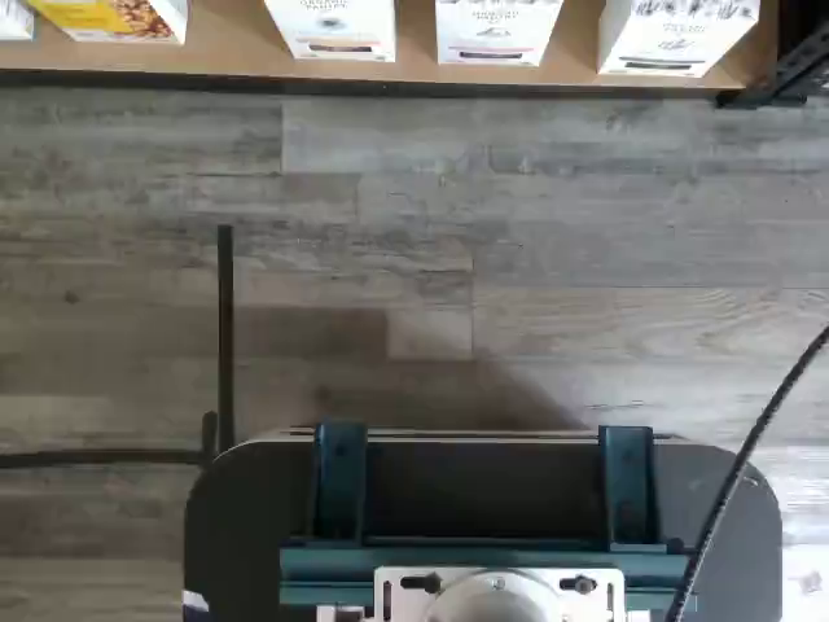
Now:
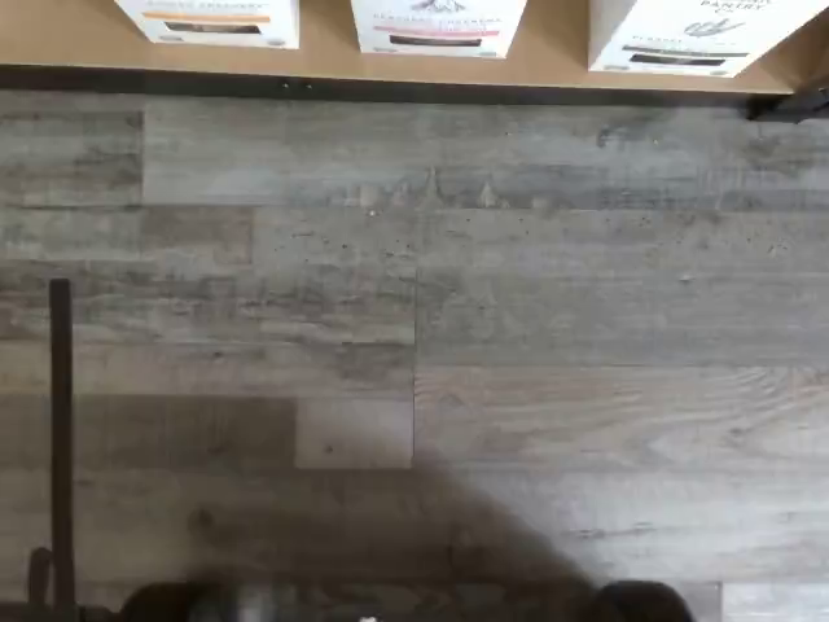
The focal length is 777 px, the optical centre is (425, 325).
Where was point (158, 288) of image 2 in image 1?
[292, 232]
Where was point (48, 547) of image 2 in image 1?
[216, 411]
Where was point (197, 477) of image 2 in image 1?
[319, 364]
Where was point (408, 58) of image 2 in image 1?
[471, 67]
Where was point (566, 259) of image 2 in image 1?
[583, 210]
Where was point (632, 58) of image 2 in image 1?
[627, 65]
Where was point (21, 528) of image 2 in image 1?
[197, 399]
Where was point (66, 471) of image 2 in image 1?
[229, 359]
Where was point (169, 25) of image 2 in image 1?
[310, 46]
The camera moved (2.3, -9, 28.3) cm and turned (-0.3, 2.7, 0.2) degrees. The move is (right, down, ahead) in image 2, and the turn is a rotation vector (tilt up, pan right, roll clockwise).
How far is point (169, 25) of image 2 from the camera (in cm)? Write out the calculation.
Same point in image 1: (310, 46)
Lens distortion: small
Corrected for the turn = (310, 46) rotated by (0.3, -2.7, -0.2) degrees = (271, 40)
Disparity in x = 271 − 169 = 102 px
Pixels from centre = 271 − 425 = -154 px
Depth = (focal length × move right − pixels from centre × move ahead) / disparity = (777 × 2.3 − (-154) × 28.3) / 102 = (1787.1 − (-4358.2)) / 102 = 6145.3 / 102 = 60.2 cm
